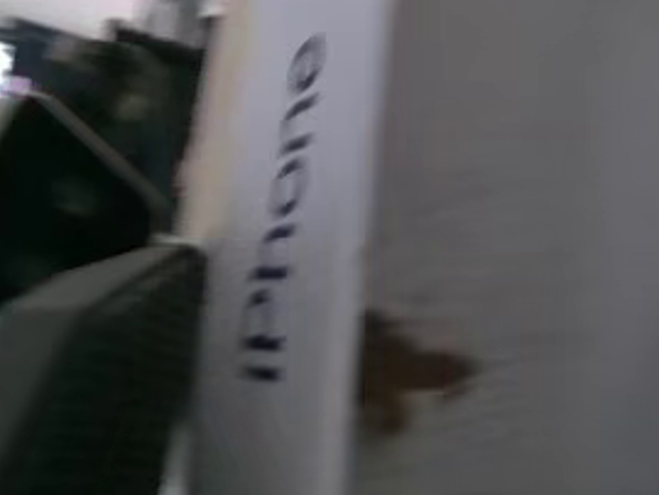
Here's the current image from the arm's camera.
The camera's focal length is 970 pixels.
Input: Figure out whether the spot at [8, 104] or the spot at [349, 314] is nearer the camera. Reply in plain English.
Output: Between the spot at [349, 314] and the spot at [8, 104], the one more in the foreground is the spot at [349, 314].
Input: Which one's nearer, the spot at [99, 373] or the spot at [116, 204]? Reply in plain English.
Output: Of the spot at [99, 373] and the spot at [116, 204], the camera is closer to the spot at [99, 373].
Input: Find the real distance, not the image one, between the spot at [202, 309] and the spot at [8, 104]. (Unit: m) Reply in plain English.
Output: The direct distance between the spot at [202, 309] and the spot at [8, 104] works out to 0.092 metres.
